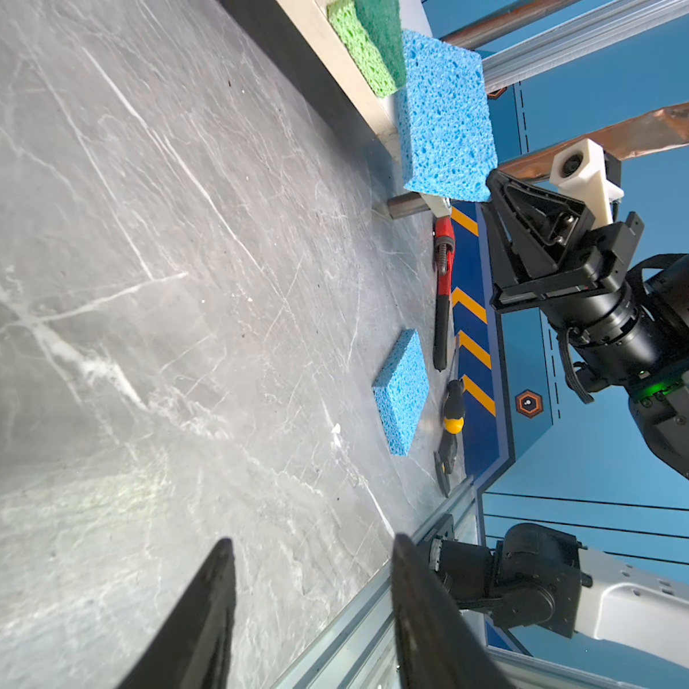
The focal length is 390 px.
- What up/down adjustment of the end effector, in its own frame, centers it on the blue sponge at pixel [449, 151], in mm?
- You'd move 75 millimeters up.
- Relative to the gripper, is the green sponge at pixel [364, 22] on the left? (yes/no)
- no
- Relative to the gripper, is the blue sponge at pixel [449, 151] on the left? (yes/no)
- no
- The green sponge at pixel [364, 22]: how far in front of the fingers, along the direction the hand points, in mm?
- About 188 millimeters, forward only.
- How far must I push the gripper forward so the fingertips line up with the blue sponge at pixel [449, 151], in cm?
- About 25 centimeters along the axis.
